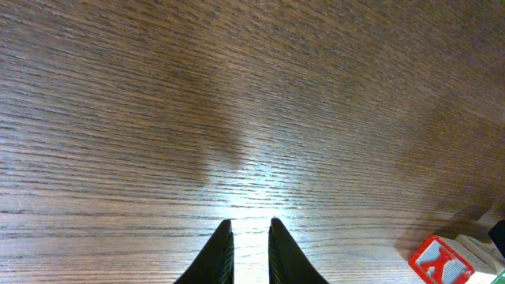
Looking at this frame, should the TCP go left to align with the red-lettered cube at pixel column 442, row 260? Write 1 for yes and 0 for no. 0
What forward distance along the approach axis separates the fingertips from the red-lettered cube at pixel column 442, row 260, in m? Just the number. 0.048
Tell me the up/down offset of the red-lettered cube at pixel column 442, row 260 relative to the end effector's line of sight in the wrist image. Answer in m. 0.075 down
